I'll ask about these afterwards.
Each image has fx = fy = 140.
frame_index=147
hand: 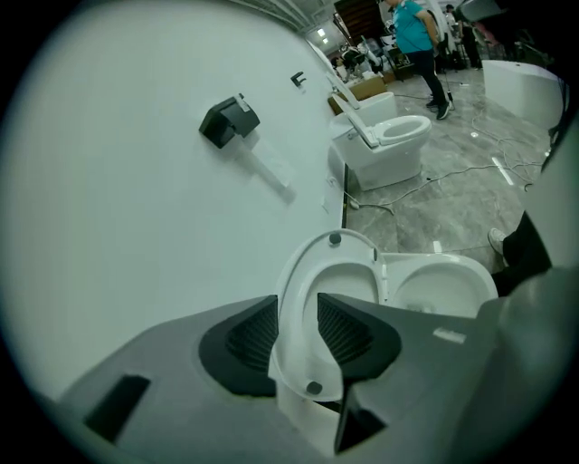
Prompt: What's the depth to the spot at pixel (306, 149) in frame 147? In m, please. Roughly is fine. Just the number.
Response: 0.81

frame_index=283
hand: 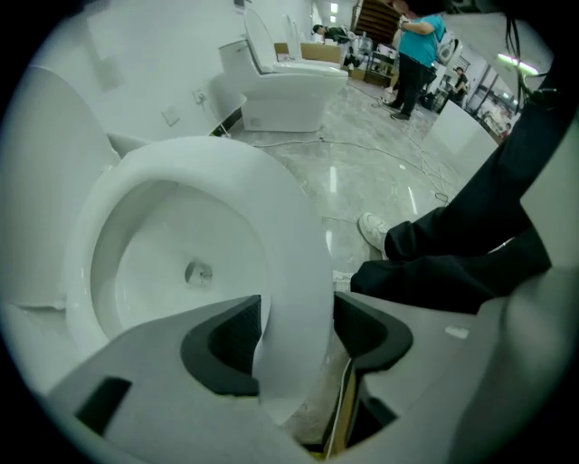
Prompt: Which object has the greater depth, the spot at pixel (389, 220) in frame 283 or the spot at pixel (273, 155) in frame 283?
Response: spot at pixel (273, 155) in frame 283

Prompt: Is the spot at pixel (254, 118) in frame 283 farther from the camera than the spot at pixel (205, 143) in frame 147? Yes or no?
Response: Yes

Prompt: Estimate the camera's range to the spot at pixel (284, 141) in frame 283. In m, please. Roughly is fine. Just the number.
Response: 0.80

